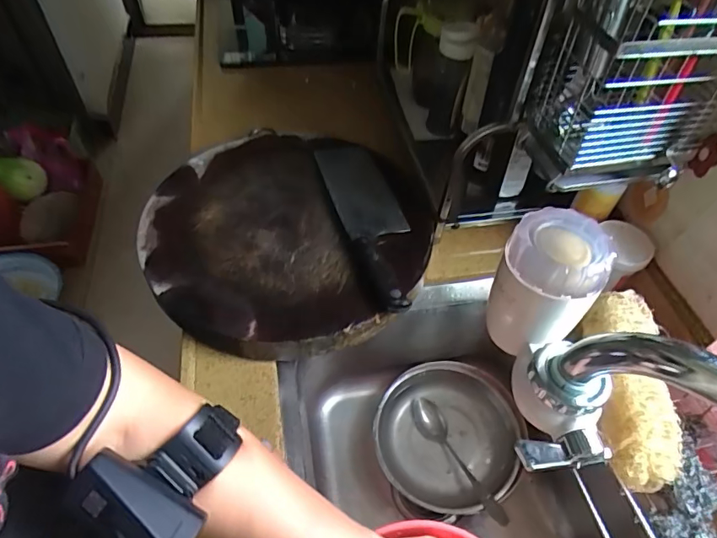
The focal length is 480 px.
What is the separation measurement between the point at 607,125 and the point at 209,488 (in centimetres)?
43.9

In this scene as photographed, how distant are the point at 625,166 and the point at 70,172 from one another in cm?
161.8

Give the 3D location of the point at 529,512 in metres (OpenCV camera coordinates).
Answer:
(0.263, 0.375, 0.716)

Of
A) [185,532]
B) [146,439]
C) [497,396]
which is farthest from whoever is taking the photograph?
[497,396]

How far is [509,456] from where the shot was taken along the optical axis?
62.6 cm

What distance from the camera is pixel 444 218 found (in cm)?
60.8

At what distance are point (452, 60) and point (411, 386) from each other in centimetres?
46.4

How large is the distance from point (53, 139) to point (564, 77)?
160.7 cm

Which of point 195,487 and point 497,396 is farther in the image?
point 497,396

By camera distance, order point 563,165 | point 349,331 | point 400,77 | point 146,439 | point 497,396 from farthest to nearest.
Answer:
point 400,77
point 497,396
point 349,331
point 563,165
point 146,439

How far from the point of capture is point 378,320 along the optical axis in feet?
1.75

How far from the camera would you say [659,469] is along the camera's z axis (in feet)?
1.13

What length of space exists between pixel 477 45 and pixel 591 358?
0.49 metres

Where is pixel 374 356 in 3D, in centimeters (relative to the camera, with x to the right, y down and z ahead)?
(2.4, 13.0, 70.5)

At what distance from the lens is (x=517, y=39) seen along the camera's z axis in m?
0.55

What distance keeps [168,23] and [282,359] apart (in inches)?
82.47

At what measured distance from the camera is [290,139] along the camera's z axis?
2.332 feet

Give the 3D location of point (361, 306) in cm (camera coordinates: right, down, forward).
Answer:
(0.4, 4.2, 52.5)

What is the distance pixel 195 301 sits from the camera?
0.52m

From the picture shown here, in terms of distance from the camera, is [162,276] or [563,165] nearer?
[563,165]

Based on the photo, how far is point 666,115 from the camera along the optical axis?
1.400 feet

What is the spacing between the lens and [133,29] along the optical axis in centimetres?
223.1

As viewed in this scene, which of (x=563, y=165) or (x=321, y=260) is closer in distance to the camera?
(x=563, y=165)
